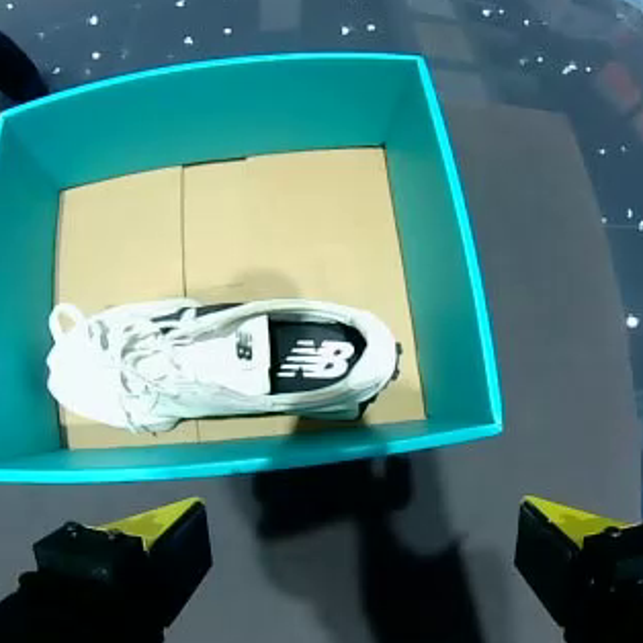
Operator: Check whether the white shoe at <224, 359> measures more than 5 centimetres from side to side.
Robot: yes
